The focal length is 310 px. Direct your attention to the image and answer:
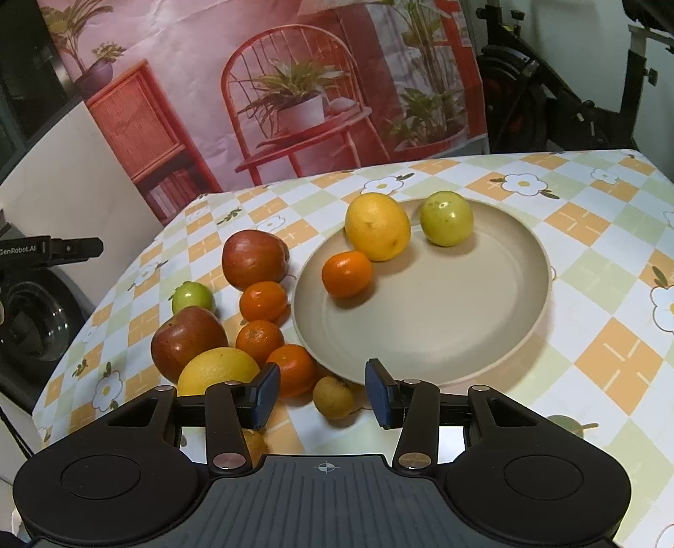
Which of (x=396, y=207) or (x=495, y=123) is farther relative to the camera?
(x=495, y=123)

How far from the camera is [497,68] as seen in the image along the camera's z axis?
3.007 feet

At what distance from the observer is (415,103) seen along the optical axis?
951mm

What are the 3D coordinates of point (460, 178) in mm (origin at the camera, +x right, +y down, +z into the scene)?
(153, -119, 357)

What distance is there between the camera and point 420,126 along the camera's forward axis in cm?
100.4

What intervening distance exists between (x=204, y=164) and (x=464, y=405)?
905mm

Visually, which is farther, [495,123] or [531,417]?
[495,123]

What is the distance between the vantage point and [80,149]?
817 mm

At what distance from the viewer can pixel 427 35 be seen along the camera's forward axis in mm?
819

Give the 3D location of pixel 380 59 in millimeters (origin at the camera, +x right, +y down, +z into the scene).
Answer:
(147, -687, 832)

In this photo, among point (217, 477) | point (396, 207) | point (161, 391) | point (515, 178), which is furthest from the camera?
point (515, 178)

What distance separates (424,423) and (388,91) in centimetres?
105.8

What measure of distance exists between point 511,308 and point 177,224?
598mm

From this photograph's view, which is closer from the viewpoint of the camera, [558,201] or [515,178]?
[558,201]

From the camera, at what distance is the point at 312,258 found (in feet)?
0.913

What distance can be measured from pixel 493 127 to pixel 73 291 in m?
1.961

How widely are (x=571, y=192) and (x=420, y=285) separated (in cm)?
22.0

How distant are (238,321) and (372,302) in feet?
0.432

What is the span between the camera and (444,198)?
9.74 inches

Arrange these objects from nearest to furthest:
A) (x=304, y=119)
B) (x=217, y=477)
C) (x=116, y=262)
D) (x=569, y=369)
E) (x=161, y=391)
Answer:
(x=217, y=477), (x=161, y=391), (x=569, y=369), (x=304, y=119), (x=116, y=262)

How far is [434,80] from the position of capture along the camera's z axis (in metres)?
0.921

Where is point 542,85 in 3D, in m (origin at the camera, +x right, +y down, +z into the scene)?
(0.756, -0.700, 0.814)

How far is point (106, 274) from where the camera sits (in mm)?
1100
